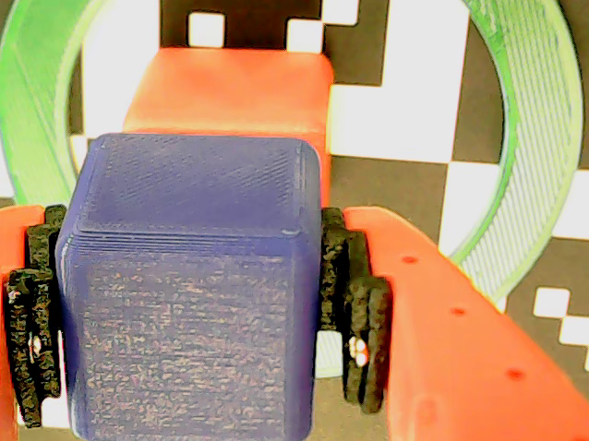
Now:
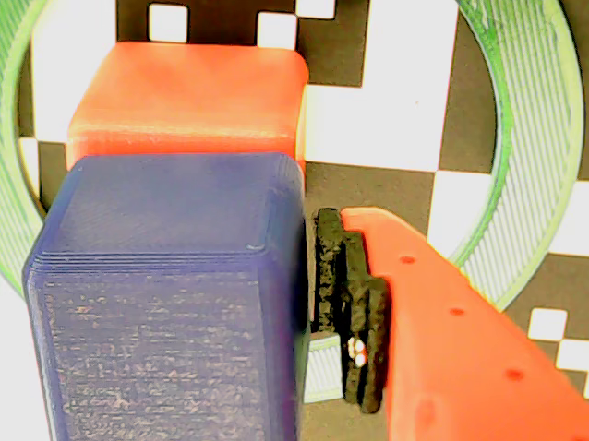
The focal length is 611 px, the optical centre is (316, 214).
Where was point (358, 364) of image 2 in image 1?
moved
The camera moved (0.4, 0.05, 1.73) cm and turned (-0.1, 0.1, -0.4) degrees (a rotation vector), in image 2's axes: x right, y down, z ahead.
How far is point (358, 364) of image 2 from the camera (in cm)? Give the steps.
In image 1: it moved, so can't triangulate
Depth ≈ 10.6 cm
